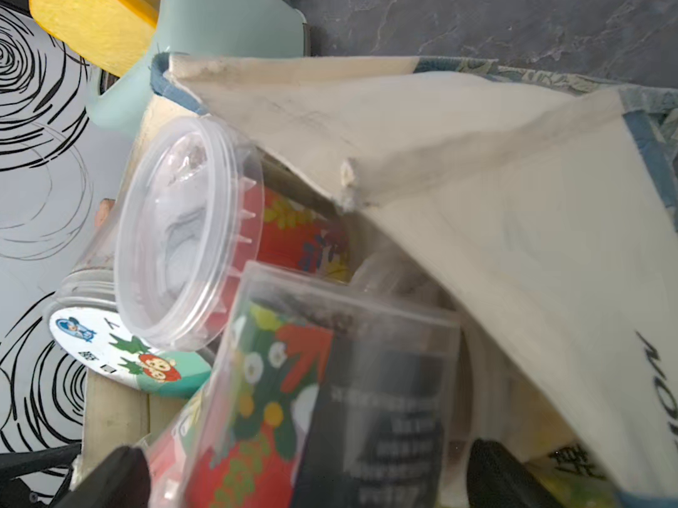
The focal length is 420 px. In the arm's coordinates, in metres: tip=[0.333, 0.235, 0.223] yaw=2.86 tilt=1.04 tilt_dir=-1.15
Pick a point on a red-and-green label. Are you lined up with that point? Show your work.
Red-and-green label: at (305, 423)
Spot straight below the gripper: (310, 464)
Offset right in the image ≈ 0.014 m
Offset up in the image ≈ 0.011 m
Image right, in the arm's axes = (cos(yaw), sin(yaw)) = (cos(2.86), sin(2.86)) = (-0.961, 0.278)
Image up, in the arm's axes = (-sin(yaw), cos(yaw)) = (-0.278, -0.961)
Move = offset right × image right + offset up × image up = 0.014 × (-0.961, 0.278) + 0.011 × (-0.278, -0.961) = (-0.017, -0.007) m
New position = tip + move = (0.333, 0.235) + (-0.017, -0.007) = (0.316, 0.228) m
Length of the move = √((-0.017)² + (-0.007)²) = 0.018 m
Lined up (within 0.02 m)? 0.018 < 0.02, so yes
